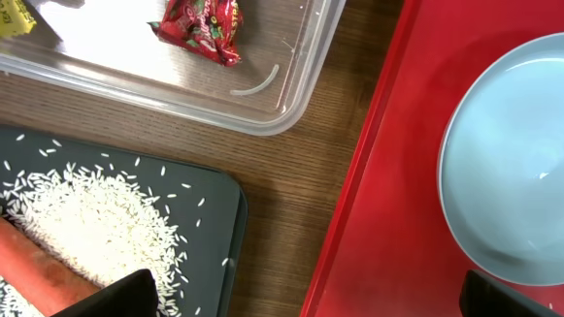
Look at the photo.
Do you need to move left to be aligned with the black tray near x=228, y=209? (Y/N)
Y
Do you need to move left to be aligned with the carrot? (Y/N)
Y
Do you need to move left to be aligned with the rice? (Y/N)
Y
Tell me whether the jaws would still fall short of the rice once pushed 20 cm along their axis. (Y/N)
N
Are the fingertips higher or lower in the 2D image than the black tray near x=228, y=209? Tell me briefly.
The fingertips are lower in the 2D image.
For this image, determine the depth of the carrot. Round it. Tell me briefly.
21 cm or so.
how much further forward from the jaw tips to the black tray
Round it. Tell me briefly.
Estimated 13 cm.
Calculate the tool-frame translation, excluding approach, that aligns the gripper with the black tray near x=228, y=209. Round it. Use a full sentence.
The gripper should go 6 cm to the left and 5 cm down.
